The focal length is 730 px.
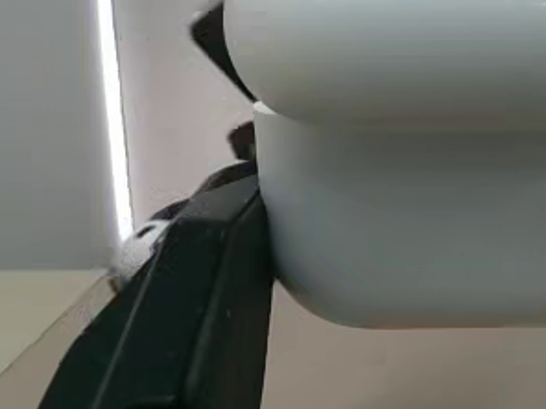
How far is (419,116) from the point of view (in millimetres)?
75

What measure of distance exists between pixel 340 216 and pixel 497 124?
0.075 feet

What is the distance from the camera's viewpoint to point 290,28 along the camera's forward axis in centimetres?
7.2

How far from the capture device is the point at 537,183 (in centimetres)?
8.2

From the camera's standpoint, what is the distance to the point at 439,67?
2.74 inches

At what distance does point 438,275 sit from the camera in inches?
3.52

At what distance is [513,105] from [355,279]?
3.1 cm

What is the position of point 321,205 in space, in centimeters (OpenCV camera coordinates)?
(0.6, 0.0, 8.8)

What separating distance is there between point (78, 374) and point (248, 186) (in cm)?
3.7

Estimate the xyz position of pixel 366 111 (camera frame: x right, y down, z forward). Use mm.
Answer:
(10, -10, 75)

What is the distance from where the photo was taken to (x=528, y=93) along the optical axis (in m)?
0.07

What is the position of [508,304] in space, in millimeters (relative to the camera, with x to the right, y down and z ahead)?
(30, 13, 89)

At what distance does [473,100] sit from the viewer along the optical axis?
71 millimetres

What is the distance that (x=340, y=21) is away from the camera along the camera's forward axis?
7.0 centimetres

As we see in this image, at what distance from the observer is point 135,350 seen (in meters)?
0.07
